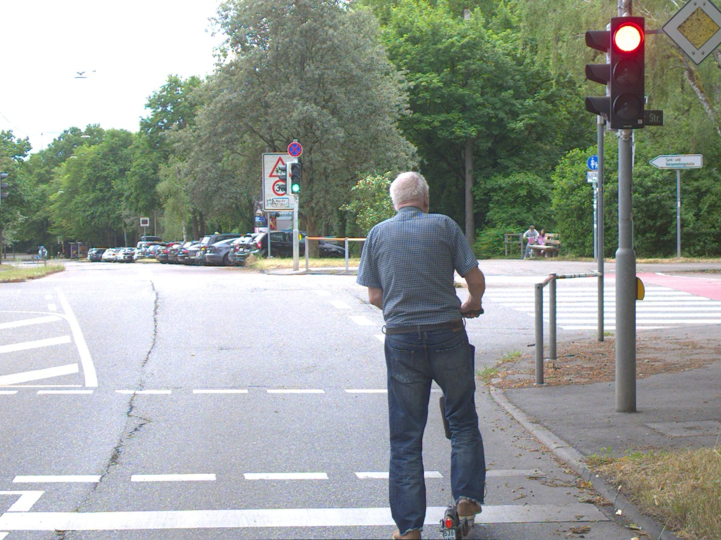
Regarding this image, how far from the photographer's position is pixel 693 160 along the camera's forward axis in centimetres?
4175

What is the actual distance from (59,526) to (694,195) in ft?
122

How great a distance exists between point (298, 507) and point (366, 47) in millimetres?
46957

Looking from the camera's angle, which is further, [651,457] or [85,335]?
[85,335]

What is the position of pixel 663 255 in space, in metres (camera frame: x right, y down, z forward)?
(8.69, -0.41, 44.29)

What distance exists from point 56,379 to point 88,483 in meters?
6.07

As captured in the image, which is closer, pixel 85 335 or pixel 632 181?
pixel 85 335

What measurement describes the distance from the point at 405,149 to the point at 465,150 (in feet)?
45.0

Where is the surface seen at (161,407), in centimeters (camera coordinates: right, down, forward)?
(-169, 117, 1320)

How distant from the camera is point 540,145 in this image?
201ft

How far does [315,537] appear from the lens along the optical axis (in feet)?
25.6

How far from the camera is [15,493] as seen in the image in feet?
29.6

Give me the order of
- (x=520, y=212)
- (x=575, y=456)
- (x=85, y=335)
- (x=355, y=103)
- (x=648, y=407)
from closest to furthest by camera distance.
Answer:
(x=575, y=456) → (x=648, y=407) → (x=85, y=335) → (x=355, y=103) → (x=520, y=212)

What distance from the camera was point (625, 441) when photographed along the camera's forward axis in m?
10.8

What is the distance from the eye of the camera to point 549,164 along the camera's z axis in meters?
61.8

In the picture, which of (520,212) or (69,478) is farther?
(520,212)

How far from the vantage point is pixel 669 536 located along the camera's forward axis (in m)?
7.55

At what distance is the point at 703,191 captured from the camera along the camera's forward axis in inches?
1724

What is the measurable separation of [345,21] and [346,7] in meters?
1.33

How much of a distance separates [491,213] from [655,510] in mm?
57146

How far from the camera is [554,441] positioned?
11093 millimetres

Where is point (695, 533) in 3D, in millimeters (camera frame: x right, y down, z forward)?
(1588, 1243, 7319)

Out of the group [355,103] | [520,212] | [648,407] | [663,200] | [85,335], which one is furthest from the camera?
[520,212]
